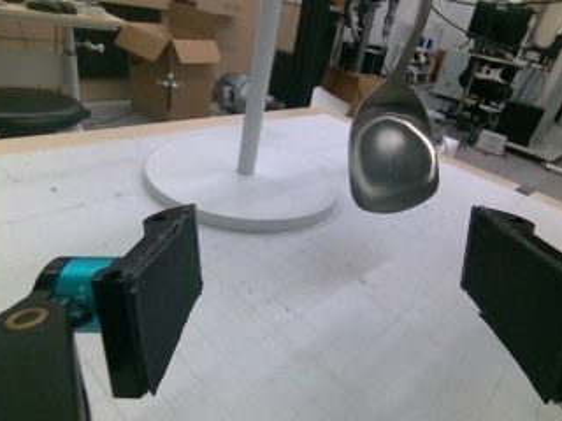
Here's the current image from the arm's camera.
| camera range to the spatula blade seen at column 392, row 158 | 8.8 in |
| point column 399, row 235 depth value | 14.8 in |
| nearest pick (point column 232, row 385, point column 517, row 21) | point column 232, row 385 |
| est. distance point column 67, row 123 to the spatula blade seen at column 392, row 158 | 44.9 in |
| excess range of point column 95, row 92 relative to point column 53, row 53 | 25.4 in |
